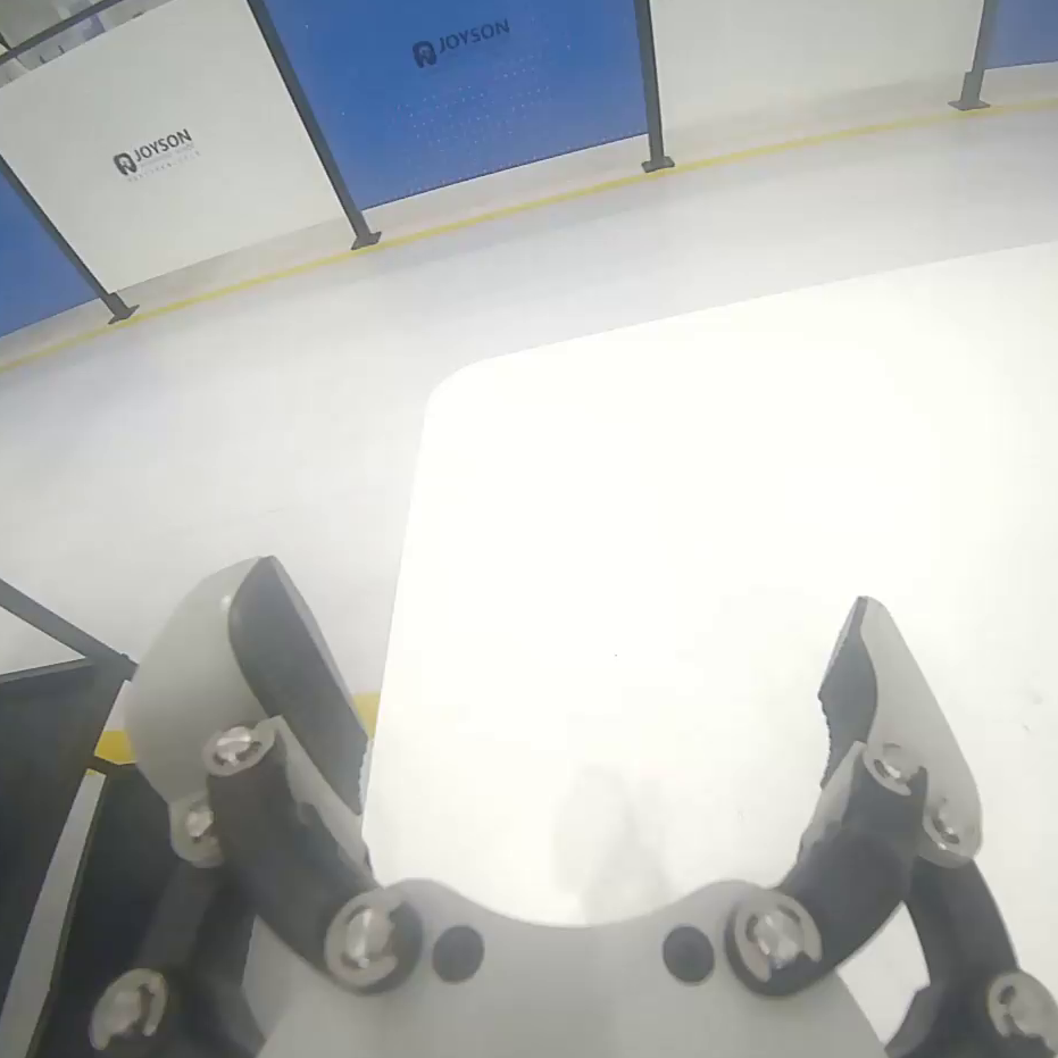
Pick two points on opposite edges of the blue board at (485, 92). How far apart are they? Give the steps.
Real size ~ 128.4 cm
Edges: (305, 92), (642, 92)
Size in the image = 642 - 305 = 337 px
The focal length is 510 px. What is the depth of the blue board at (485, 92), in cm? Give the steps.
Depth = focal length * real size / size in the image = 510 * 128.4 / 337 = 194.3 cm
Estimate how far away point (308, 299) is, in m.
2.238
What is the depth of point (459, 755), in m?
0.254
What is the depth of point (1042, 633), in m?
0.236
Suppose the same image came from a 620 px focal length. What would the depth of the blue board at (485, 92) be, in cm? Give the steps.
Depth = focal length * real size / size in the image = 620 * 128.4 / 337 = 236.2 cm
